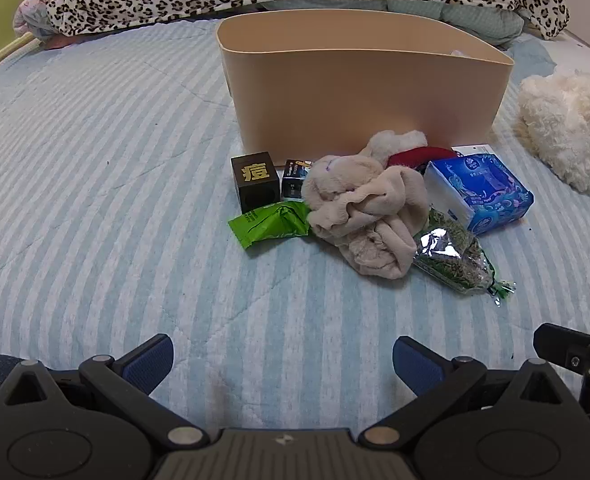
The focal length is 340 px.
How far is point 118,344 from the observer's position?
199 millimetres

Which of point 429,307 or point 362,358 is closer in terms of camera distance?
point 362,358

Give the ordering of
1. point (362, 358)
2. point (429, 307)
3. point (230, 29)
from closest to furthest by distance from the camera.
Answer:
point (362, 358) → point (429, 307) → point (230, 29)

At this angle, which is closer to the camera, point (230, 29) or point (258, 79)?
point (258, 79)

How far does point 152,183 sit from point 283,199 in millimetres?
127

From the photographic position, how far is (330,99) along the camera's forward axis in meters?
0.251

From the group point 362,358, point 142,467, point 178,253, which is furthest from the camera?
point 178,253

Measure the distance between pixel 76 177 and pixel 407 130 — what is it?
342 millimetres

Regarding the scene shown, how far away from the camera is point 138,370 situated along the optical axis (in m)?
0.105

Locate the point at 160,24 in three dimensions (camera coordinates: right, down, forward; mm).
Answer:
(-329, -544, 659)

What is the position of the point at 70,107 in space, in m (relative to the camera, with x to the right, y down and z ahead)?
(-0.344, -0.211, 0.403)

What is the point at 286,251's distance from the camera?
0.811ft

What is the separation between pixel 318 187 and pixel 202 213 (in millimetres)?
103

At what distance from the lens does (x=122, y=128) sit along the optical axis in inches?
14.01

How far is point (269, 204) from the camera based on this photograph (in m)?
0.264

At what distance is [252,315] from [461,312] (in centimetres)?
15.0

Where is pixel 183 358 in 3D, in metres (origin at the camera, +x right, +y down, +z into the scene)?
(-0.072, 0.075, 0.197)

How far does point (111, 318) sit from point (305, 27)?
390mm

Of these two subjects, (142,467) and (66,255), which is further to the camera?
(66,255)

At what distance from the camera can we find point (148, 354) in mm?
113

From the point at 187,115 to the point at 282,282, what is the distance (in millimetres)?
257

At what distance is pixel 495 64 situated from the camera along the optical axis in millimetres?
239

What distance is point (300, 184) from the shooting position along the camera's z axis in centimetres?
26.8
